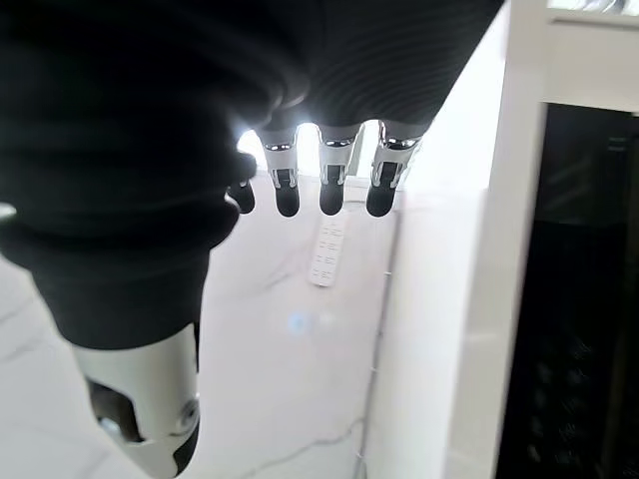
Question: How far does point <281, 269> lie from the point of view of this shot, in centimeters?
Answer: 90.5

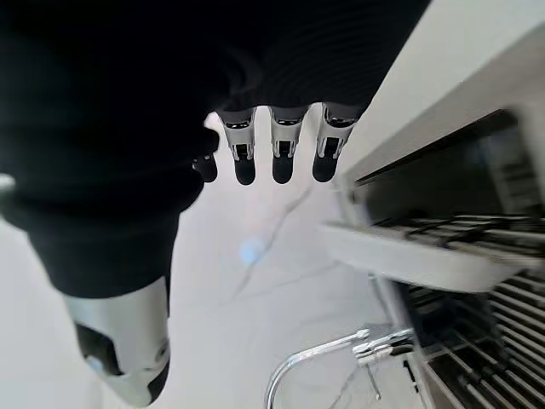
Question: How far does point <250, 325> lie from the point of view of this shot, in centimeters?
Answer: 56.2

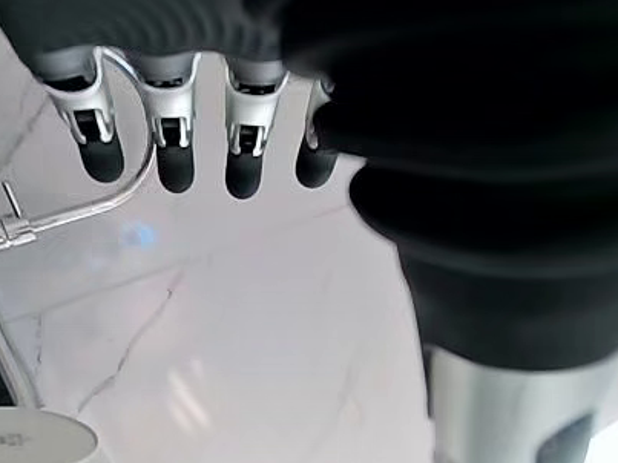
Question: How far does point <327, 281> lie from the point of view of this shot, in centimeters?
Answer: 96.1

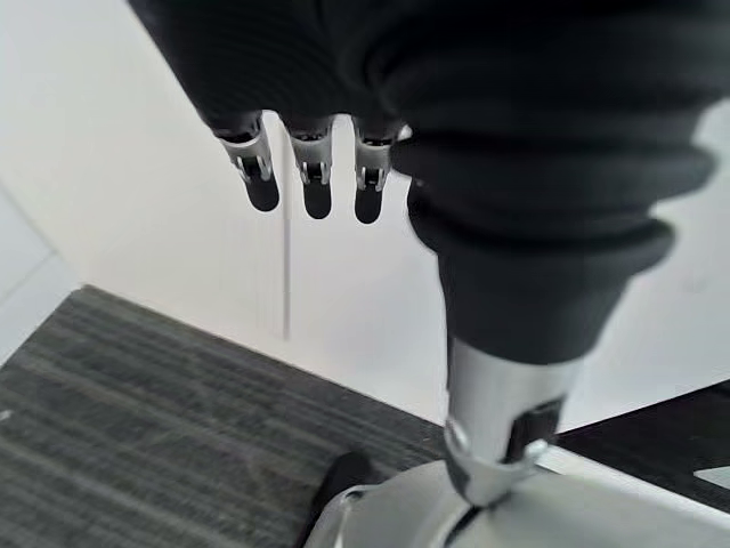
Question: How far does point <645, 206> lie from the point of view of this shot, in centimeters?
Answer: 5.5

